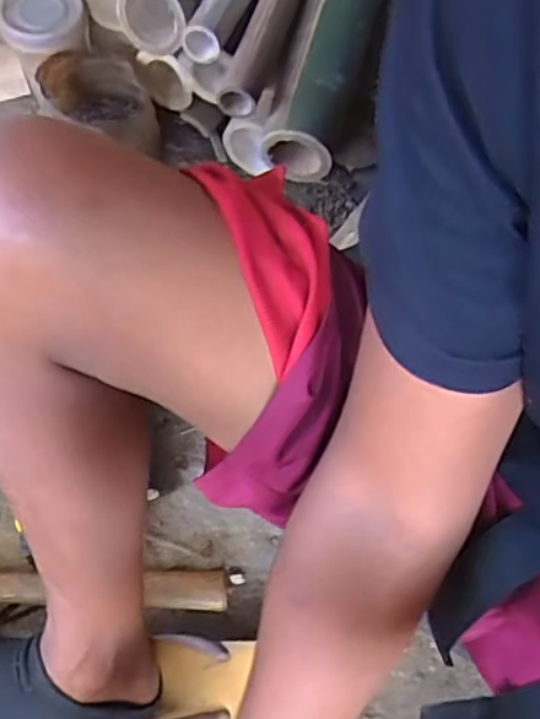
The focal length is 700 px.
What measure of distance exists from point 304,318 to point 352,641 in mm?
174

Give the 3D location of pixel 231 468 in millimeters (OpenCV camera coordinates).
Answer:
(-24, 68, 437)

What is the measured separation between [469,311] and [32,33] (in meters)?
0.808

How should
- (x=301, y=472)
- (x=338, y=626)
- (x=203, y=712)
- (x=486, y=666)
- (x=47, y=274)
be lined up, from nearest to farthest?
(x=47, y=274)
(x=338, y=626)
(x=301, y=472)
(x=486, y=666)
(x=203, y=712)

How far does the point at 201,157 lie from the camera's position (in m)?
0.992

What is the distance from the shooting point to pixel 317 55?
0.832m

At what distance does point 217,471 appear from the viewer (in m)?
0.443

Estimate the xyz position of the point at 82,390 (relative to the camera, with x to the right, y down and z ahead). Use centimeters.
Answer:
(-10.5, 1.8, 39.0)

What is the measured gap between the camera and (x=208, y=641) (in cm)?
63.2

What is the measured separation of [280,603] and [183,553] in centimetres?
33.7

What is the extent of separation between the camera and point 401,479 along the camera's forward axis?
32.0cm

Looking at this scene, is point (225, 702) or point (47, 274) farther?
point (225, 702)

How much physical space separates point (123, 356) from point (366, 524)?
0.153 meters

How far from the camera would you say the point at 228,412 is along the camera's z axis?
407 mm

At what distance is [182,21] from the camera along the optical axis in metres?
0.834

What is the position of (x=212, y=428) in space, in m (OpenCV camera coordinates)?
(-0.035, 0.042, 0.422)

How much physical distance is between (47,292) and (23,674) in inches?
13.75

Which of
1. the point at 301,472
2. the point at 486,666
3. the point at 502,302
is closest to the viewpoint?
the point at 502,302

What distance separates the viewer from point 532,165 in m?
0.201

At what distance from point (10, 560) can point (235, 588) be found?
0.231 meters

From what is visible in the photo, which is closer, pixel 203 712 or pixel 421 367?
pixel 421 367

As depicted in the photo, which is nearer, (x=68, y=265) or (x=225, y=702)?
(x=68, y=265)

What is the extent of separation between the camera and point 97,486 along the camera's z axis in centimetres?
43.2
